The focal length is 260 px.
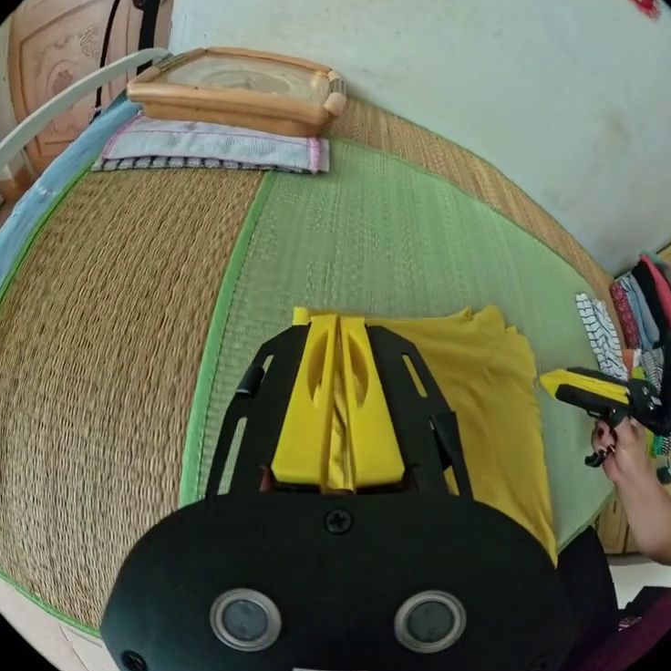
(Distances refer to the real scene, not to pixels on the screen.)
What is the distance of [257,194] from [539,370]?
1.865 ft

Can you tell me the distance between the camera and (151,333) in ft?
0.700

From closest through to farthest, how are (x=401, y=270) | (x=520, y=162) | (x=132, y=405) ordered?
(x=132, y=405), (x=401, y=270), (x=520, y=162)

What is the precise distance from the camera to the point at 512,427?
299 millimetres

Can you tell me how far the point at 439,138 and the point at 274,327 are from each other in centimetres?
81.8

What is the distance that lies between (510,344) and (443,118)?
2.402 ft

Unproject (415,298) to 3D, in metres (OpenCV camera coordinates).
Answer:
(0.110, -0.051, 0.341)

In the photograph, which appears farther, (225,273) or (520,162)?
(520,162)

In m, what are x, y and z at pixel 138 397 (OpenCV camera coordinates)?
(-0.180, 0.058, 0.189)

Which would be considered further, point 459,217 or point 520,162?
point 520,162

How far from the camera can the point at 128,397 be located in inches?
7.28

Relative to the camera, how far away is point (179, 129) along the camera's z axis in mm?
285

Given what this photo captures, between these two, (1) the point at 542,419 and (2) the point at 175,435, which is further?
(1) the point at 542,419

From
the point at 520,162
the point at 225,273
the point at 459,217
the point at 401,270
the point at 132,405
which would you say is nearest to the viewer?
the point at 132,405

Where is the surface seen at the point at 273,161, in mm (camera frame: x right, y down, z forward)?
(-95, -257, 323)

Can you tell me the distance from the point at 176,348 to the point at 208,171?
0.269 metres

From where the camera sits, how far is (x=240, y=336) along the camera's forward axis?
0.243 m

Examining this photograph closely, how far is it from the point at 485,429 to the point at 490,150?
92.1 centimetres

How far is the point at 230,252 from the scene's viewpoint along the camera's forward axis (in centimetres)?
27.3

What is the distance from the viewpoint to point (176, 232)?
25.8cm

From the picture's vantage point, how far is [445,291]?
0.369 metres

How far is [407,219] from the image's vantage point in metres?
0.401
